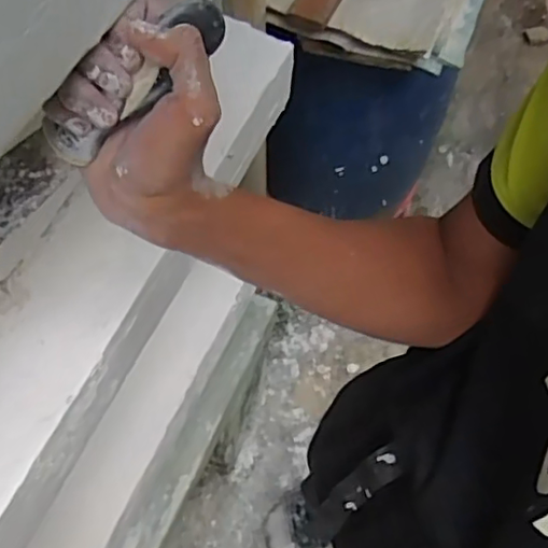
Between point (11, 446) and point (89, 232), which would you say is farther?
point (89, 232)

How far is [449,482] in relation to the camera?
0.403m

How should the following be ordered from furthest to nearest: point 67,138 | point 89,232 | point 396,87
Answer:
point 396,87 → point 89,232 → point 67,138

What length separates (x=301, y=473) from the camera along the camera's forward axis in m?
1.430

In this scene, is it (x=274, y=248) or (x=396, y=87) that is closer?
(x=274, y=248)

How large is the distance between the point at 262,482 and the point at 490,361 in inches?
43.26

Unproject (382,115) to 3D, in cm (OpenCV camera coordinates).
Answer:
(19.8, -28.9, 117.3)

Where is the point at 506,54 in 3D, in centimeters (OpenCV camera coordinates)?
(74.0, -69.9, 202.7)

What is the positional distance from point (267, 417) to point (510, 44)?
1.430 m

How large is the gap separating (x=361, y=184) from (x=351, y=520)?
0.897m

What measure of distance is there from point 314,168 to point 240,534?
756 millimetres

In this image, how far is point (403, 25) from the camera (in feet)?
2.934

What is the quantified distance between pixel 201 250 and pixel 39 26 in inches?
6.07

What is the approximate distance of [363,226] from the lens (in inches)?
16.23

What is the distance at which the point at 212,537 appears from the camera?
137.3 centimetres

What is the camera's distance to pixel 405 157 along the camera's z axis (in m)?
1.293

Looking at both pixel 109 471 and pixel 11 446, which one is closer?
pixel 11 446

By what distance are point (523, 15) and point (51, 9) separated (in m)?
2.207

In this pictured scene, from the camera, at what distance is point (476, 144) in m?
1.888

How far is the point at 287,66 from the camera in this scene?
1.881ft

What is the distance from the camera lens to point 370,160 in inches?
49.78

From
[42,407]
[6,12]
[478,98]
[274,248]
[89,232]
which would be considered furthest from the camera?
[478,98]

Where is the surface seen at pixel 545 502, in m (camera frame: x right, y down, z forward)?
(0.128, 0.107, 0.316)
